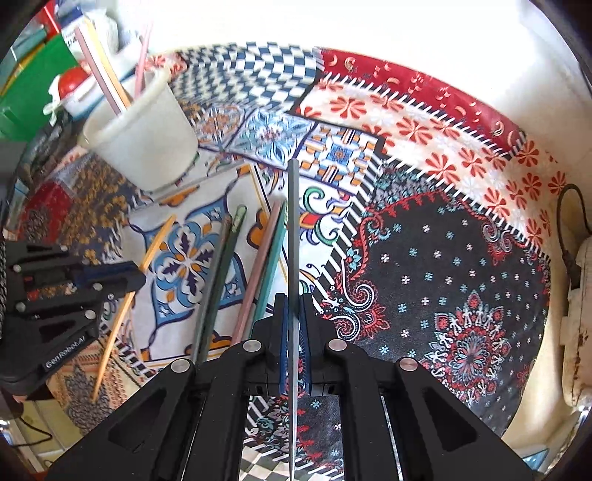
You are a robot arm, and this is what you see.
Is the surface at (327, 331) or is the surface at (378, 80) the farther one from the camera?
The surface at (378, 80).
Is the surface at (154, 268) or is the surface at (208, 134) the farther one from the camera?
The surface at (208, 134).
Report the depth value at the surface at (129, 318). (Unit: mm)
About 162 millimeters.
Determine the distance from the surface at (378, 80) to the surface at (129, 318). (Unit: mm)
About 352 millimeters.
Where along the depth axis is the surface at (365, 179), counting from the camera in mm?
About 178 millimeters.
